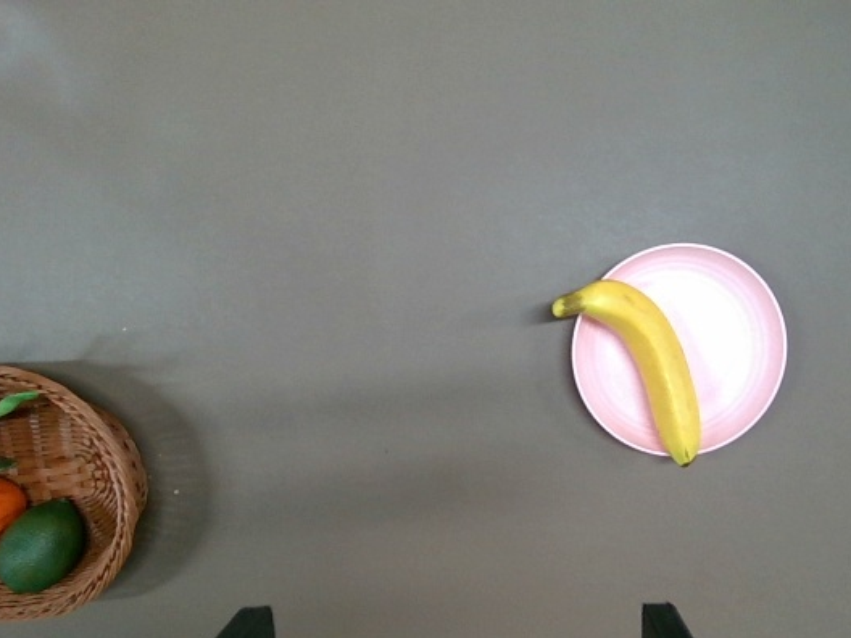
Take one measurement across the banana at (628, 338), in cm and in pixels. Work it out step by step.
Real size ≈ 16.3 cm
Opposite edges: (586, 287), (700, 425)
Size in the image = √((700 - 586)² + (425 - 287)²) = 179 px
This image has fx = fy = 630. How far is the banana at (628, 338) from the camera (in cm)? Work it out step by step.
Distance = focal length × real size / size in the image = 630 × 16.3 / 179 = 57.4 cm
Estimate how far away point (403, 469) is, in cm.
62.3
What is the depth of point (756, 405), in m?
0.577
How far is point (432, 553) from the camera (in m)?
0.633
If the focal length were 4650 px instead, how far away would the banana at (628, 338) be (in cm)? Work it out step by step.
Distance = focal length × real size / size in the image = 4650 × 16.3 / 179 = 423.4 cm
